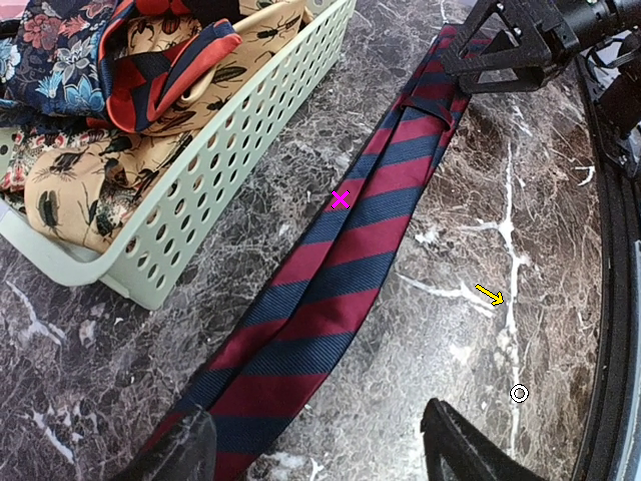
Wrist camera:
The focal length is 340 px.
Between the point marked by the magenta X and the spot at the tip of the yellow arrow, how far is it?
About 12.8 cm
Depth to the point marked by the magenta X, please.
About 22.0 cm
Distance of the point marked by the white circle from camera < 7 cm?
No
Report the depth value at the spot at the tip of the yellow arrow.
About 20.4 cm
